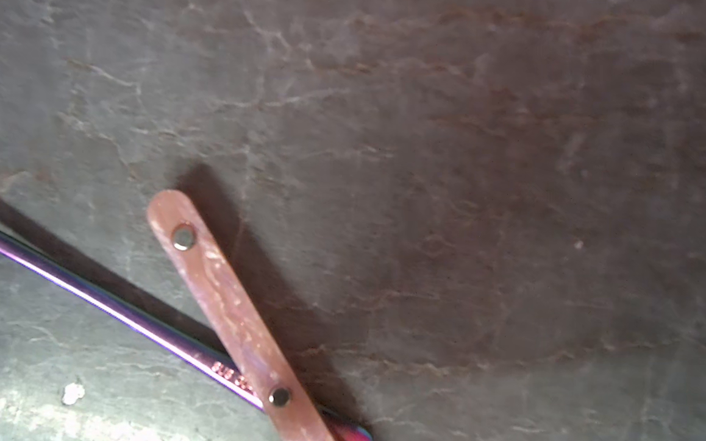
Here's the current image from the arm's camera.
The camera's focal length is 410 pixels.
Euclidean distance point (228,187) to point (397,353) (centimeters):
6.5
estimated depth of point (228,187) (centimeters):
11.1
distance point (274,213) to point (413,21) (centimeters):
5.9
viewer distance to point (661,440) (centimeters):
12.7
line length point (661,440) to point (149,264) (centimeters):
16.1
